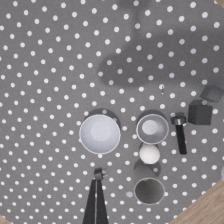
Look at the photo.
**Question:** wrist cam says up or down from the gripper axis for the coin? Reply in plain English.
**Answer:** It's down.

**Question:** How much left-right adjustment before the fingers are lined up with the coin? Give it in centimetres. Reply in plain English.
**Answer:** It comes to 10.7 cm right.

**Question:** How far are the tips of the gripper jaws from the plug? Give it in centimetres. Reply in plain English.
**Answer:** The fingertips are 34.4 cm from the plug.

